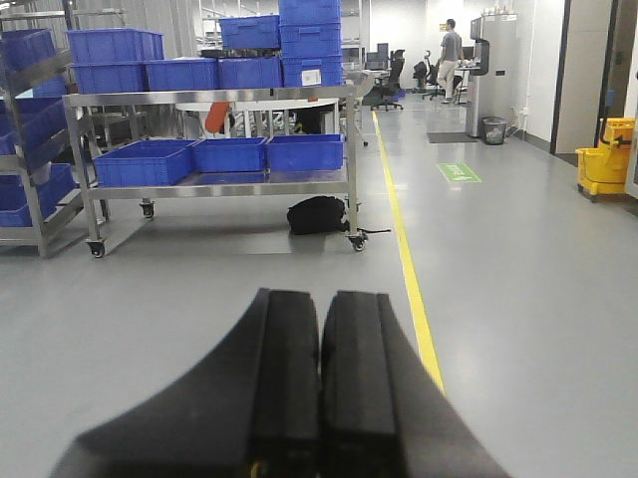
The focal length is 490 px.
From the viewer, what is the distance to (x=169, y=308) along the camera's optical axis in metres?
2.122

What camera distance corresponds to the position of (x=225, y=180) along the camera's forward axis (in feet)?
8.316

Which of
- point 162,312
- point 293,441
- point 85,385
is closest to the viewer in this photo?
point 293,441

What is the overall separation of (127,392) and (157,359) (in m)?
0.180

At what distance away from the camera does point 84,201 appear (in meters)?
2.667

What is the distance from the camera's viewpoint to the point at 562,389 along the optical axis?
1532 millimetres

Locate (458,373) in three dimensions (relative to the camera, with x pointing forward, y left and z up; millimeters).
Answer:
(1623, -492, -517)

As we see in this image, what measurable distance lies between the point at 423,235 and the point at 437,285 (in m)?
0.638

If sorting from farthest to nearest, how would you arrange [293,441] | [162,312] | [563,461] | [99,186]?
1. [99,186]
2. [162,312]
3. [563,461]
4. [293,441]

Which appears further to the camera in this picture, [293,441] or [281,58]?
[281,58]

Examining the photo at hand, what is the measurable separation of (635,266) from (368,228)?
134.4 centimetres

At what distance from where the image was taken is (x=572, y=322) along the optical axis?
1.900m

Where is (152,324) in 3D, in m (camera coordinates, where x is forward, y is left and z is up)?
(2.007, 0.635, -0.438)

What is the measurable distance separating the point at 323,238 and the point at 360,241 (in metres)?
0.254

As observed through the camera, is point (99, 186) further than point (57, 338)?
Yes

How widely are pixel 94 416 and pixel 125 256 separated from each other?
1318 millimetres

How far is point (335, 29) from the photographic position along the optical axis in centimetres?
230.3

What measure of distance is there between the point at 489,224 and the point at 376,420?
10.283 feet

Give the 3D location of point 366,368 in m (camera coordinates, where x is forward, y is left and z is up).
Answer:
(0.084, -0.010, -0.026)

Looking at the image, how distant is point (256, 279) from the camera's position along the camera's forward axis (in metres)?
2.347

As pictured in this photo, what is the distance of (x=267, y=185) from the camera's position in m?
2.420

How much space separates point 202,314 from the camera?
2.068 m
